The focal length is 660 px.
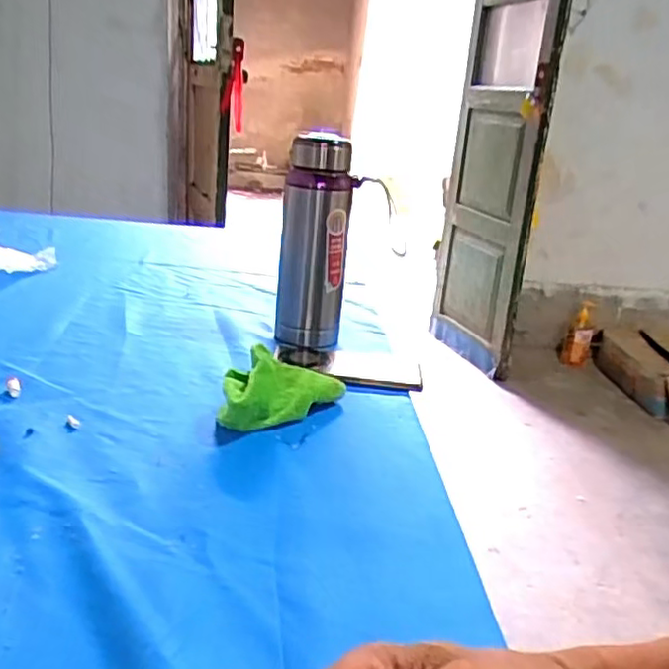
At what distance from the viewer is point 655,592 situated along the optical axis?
4.326ft

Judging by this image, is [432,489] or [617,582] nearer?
[432,489]

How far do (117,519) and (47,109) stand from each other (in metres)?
2.234

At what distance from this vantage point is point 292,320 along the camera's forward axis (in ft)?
2.484

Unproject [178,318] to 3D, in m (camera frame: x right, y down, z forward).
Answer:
(-0.195, -0.020, 0.827)

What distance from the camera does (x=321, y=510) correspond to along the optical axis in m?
0.466

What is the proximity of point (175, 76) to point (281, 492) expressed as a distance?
7.013 feet

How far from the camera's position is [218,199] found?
2.177 m

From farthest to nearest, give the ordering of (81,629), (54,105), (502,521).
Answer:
1. (54,105)
2. (502,521)
3. (81,629)

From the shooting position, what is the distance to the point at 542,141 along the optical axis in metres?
1.892

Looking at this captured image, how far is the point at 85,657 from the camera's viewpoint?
327 millimetres

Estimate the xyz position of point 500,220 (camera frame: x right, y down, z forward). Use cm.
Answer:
(52.5, -36.2, 209.3)

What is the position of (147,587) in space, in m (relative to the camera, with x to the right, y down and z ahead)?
(-0.106, 0.144, 0.375)

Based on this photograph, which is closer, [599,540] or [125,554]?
[125,554]

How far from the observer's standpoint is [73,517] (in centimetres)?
42.1

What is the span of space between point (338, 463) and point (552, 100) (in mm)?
1634

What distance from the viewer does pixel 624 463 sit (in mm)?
1833

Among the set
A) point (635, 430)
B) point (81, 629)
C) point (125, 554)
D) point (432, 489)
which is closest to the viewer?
point (81, 629)

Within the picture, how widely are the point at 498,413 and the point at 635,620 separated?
2.686 ft

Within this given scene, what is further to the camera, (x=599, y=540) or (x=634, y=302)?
(x=634, y=302)

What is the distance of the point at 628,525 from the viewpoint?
1531 millimetres

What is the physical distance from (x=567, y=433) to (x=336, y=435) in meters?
1.543

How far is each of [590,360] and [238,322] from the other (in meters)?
1.878
